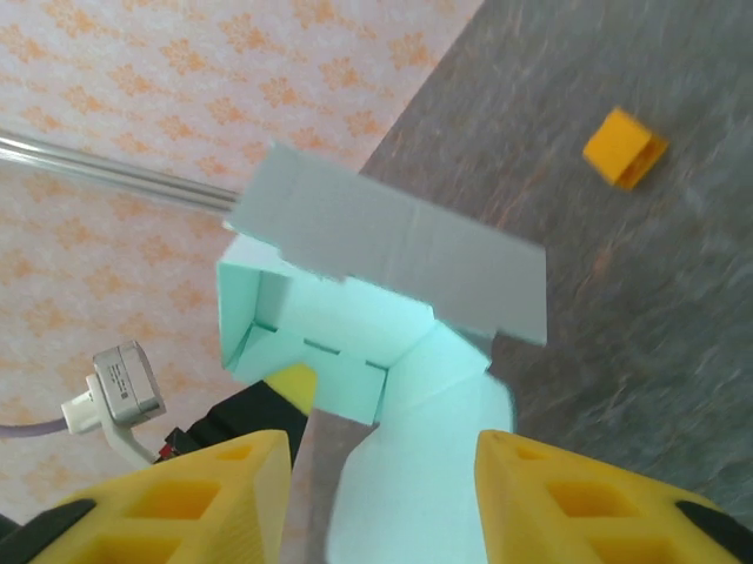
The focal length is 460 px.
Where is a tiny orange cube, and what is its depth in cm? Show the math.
Position in the image: (624, 147)
Opposite edges: (596, 131), (650, 171)
Apparent span = √((650 − 596)² + (171 − 131)²) = 67 px
True span ≈ 4.2 cm
Distance from the camera = focal length × true span ÷ apparent span = 460 × 4.2 ÷ 67 = 28.8 cm
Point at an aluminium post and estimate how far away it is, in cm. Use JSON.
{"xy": [106, 170], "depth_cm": 77.0}
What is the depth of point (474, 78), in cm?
47.1
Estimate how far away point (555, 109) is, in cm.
35.0
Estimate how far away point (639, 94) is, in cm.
28.3
